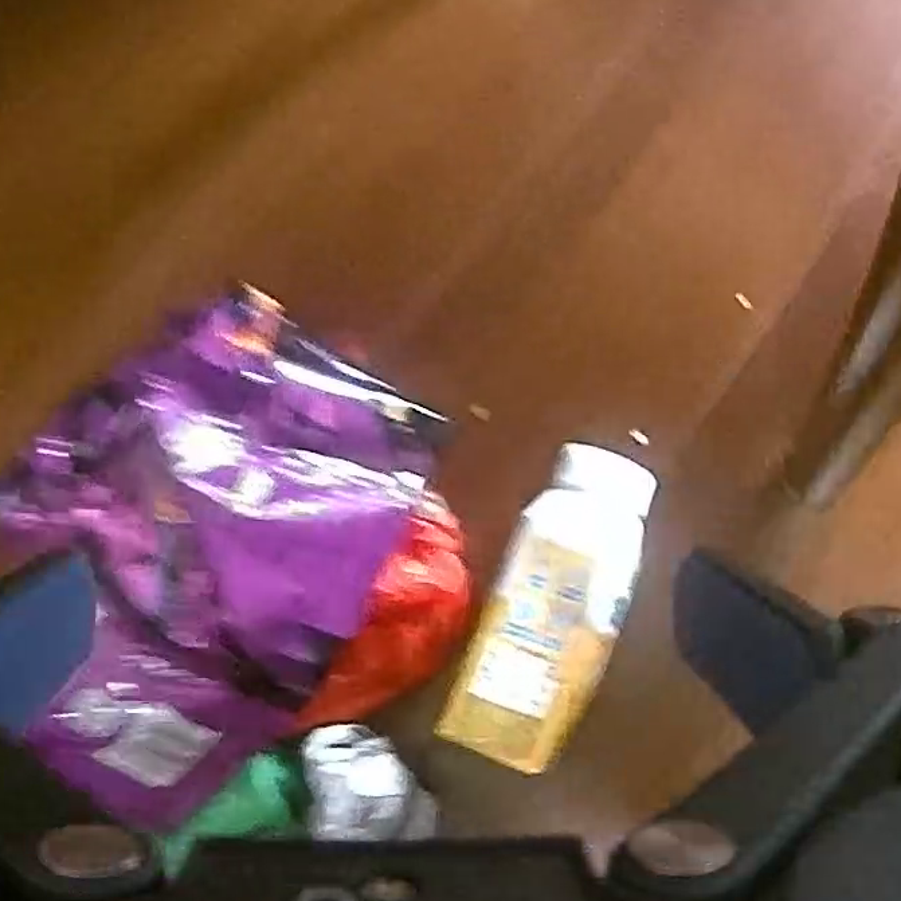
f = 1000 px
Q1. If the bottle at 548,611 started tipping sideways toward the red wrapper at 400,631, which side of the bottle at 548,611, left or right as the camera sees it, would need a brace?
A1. Left.

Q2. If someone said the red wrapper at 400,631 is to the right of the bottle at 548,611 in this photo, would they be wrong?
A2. Yes.

